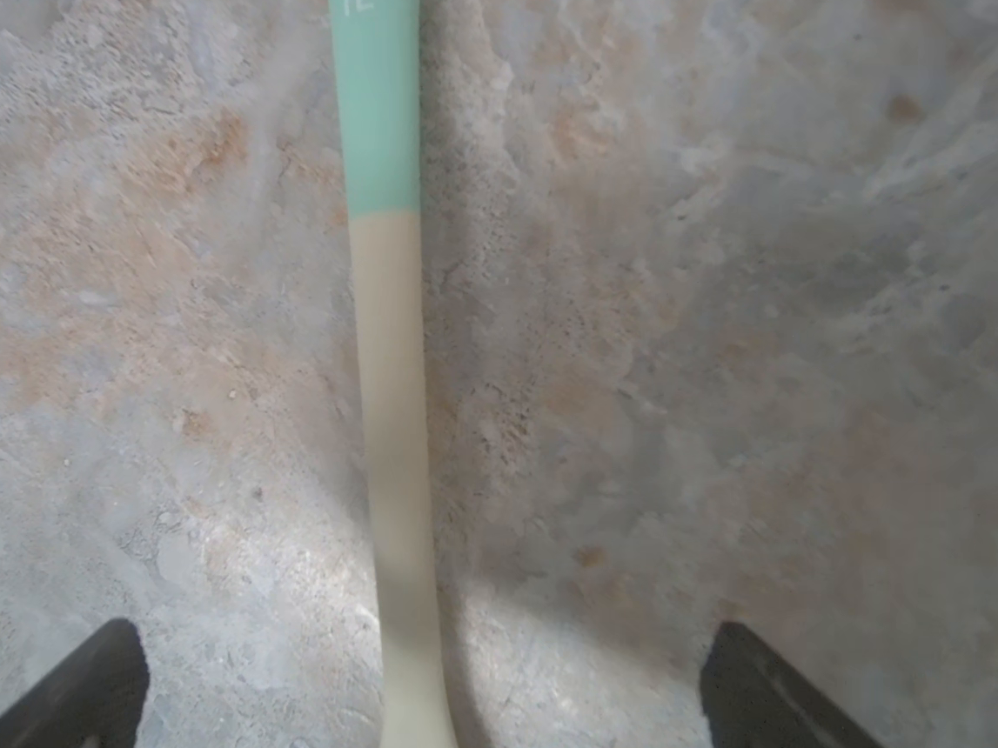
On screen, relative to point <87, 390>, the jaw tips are lower.
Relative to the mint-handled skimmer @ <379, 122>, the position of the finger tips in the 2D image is lower.
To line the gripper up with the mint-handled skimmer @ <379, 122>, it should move 0.009 metres left and 0.067 metres up.
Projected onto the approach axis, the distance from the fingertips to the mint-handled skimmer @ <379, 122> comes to 0.060 metres.
